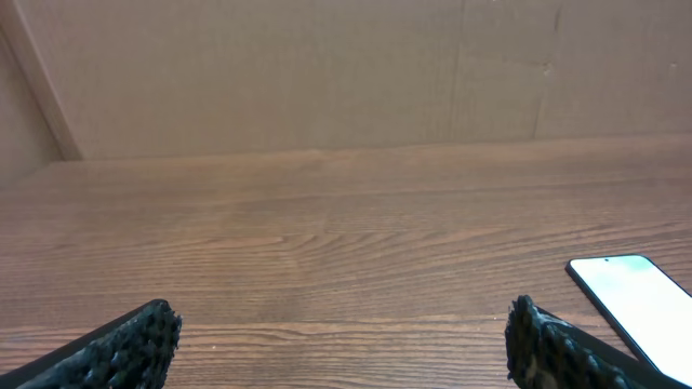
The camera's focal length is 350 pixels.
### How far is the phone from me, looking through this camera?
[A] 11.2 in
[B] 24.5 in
A

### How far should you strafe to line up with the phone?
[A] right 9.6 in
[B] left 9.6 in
A

